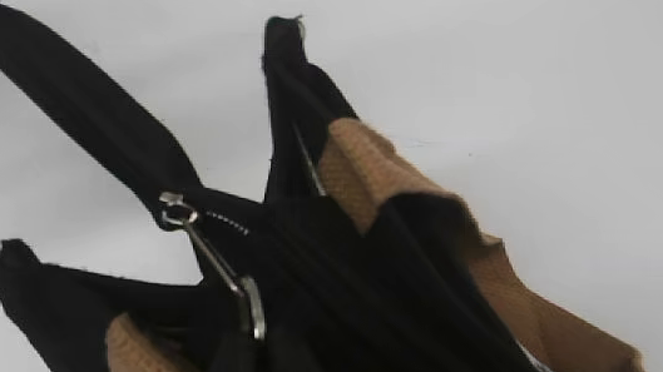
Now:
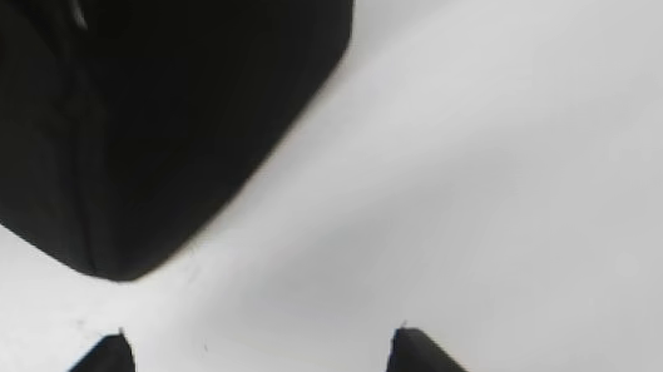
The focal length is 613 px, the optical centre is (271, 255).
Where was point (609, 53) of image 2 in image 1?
out of view
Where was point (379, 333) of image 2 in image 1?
out of view
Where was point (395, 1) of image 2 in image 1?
out of view
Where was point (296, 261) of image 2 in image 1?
out of view
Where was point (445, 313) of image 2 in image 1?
out of view
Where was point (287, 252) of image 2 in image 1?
out of view
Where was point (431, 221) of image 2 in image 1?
out of view
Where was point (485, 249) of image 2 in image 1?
out of view
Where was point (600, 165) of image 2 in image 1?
out of view
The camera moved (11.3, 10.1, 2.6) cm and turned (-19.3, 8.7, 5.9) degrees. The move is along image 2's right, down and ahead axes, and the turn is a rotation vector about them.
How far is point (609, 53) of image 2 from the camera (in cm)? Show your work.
Match in image 1: out of view, so can't triangulate
Depth by eye ~ 31.3 cm
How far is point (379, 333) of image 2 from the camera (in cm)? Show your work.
Match in image 1: out of view, so can't triangulate
Depth by eye ~ 30.5 cm
